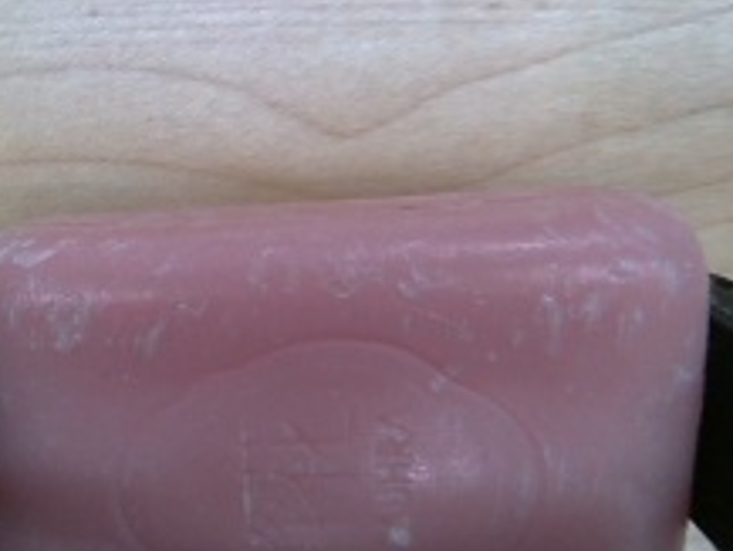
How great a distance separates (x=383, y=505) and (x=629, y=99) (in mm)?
73

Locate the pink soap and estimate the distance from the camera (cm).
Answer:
(329, 430), 7.5 cm

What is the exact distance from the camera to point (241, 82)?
0.109 m

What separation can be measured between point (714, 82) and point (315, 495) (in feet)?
0.282

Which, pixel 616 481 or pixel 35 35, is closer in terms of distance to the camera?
pixel 616 481

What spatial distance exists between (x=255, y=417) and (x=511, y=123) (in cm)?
6.4

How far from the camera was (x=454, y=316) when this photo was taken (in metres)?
0.074

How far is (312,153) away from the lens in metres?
0.111

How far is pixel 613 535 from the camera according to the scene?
82 mm

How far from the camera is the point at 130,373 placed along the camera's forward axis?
0.072m

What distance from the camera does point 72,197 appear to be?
107 mm

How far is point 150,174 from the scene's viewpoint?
0.109 m

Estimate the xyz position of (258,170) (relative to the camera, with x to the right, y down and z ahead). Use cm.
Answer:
(-1.7, -1.6, 11.1)

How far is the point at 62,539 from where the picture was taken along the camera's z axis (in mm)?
76

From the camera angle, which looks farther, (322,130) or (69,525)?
(322,130)

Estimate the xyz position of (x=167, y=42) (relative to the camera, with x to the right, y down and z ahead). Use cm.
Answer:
(-3.0, -3.5, 10.6)

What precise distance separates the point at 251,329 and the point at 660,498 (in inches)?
1.82
